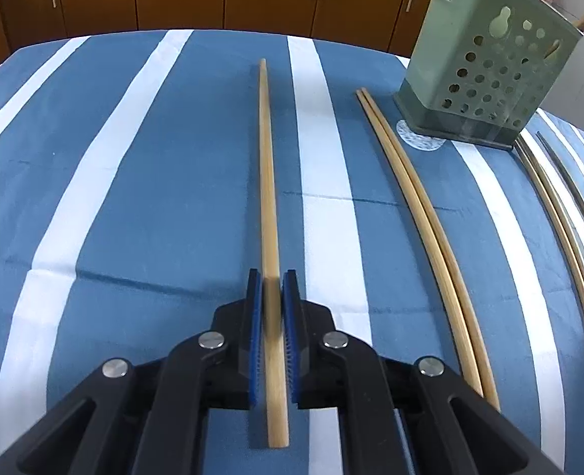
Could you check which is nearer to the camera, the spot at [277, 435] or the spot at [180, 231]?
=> The spot at [277, 435]
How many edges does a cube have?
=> Twelve edges.
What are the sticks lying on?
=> They are lying on a blue and white striped cloth.
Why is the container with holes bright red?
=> The container with holes isn't red; it's a greyish green.
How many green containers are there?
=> There is one green container.
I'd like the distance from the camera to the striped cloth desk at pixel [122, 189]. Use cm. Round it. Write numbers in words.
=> Fourteen centimetres
